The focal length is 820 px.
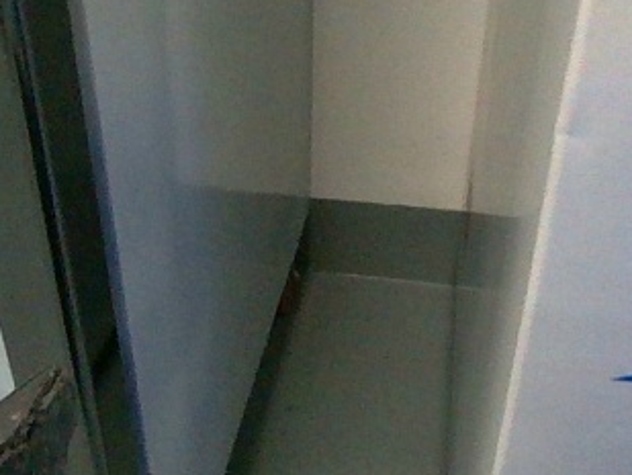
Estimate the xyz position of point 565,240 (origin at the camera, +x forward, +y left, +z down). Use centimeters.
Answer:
(26.0, -8.0, 0.1)

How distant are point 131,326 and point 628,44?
253 millimetres

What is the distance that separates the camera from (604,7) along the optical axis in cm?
21.7

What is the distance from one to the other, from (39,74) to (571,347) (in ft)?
0.679

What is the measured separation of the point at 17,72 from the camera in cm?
27.4

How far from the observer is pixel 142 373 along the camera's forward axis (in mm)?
407

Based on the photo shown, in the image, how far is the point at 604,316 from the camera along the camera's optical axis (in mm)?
274

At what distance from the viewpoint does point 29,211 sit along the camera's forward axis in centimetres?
30.4

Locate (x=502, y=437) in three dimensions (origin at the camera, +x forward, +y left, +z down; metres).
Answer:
(0.313, -0.071, 0.077)

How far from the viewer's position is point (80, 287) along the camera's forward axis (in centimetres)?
33.9

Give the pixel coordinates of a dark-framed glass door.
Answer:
[9,138]

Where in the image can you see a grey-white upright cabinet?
(183, 138)

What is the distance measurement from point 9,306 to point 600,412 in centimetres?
23.5

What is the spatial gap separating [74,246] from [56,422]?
244 mm

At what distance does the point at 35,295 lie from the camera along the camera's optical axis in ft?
1.076

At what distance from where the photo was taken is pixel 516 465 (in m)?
0.320
